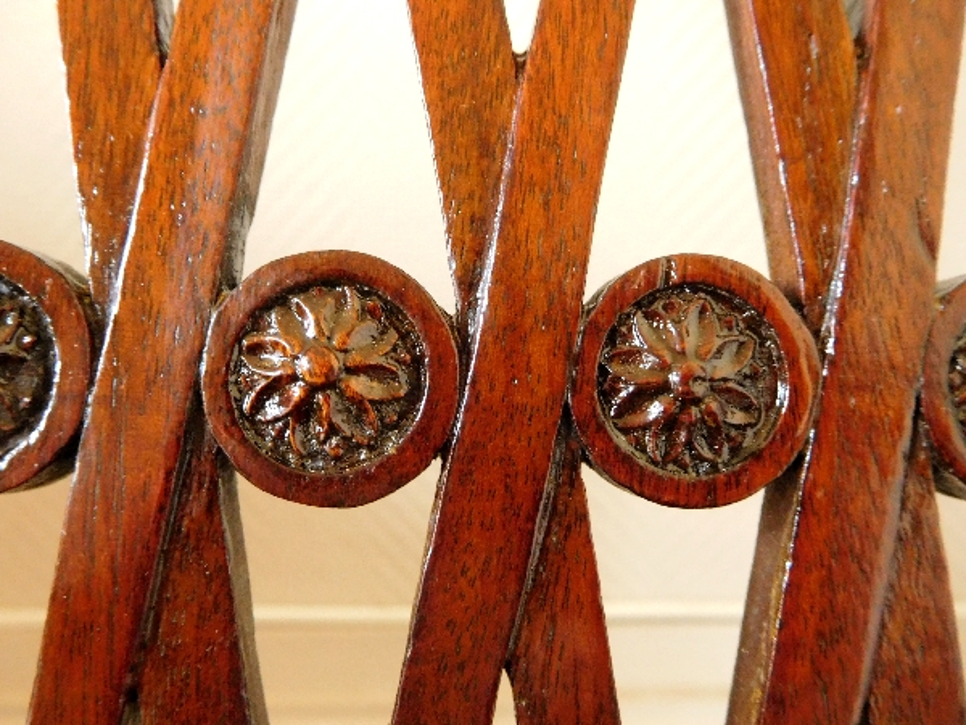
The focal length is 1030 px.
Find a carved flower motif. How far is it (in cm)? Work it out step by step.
Location: (686, 382)
Endpoints: (644, 305), (730, 463)
Size in the image = √((730 - 644)² + (463 - 305)²) = 180 px
Physical size ≈ 3.2 cm
Depth = focal length × physical size / size in the image = 1030 × 3.2 / 180 = 18.3 cm
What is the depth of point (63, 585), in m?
0.18
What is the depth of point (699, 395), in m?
0.18
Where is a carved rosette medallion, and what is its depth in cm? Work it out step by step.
Location: (327, 379)
Endpoints: (239, 421), (417, 334)
Size in the image = √((417 - 239)² + (421 - 334)²) = 198 px
Physical size ≈ 3.4 cm
Depth = focal length × physical size / size in the image = 1030 × 3.4 / 198 = 17.7 cm
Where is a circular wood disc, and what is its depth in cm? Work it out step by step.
Location: (330, 377)
Endpoints: (234, 294), (427, 464)
Size in the image = √((427 - 234)² + (464 - 294)²) = 257 px
Physical size ≈ 4.5 cm
Depth = focal length × physical size / size in the image = 1030 × 4.5 / 257 = 18.0 cm
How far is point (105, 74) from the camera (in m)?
0.18
